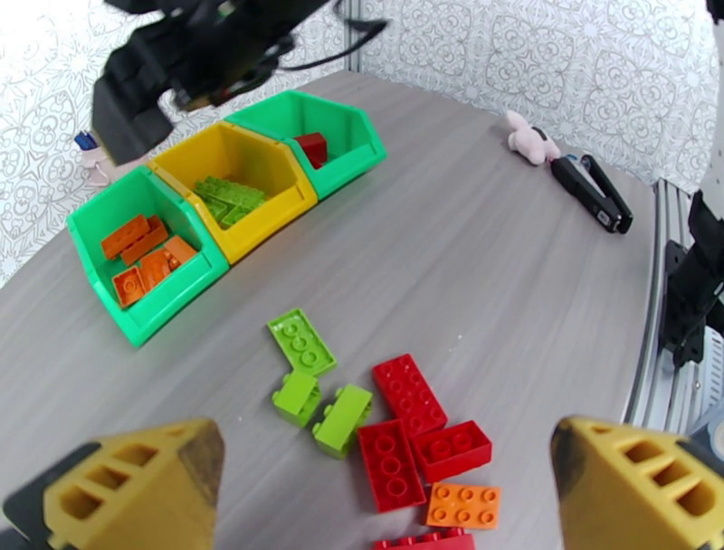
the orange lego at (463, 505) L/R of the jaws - right
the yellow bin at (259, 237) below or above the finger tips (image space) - above
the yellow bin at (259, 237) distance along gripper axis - 263 millimetres
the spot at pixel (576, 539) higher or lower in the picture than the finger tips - lower
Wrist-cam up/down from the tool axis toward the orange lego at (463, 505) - down
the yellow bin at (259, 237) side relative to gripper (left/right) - left
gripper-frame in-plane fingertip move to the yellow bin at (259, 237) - 115 millimetres to the left, 54 millimetres down
